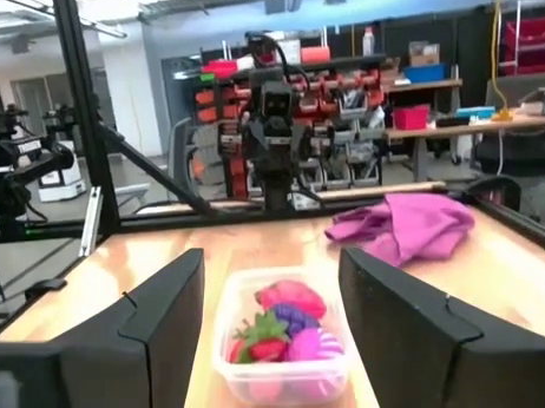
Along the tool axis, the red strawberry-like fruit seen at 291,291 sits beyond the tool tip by 25 cm.
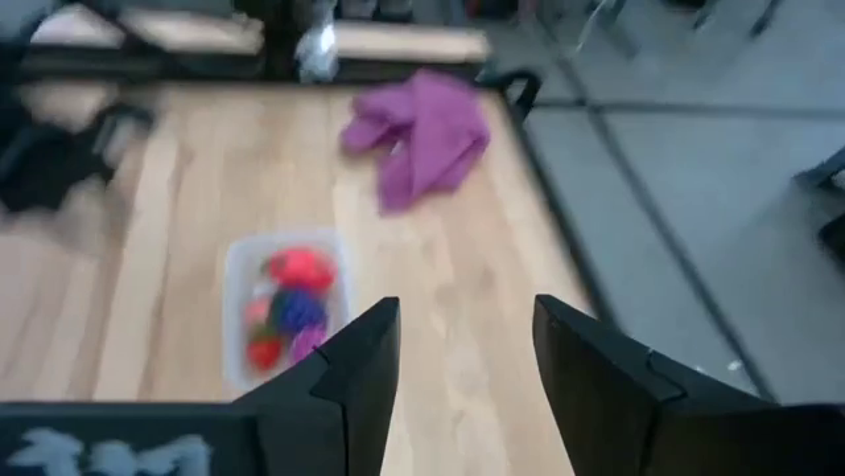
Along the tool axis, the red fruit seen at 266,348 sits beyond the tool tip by 25 cm.
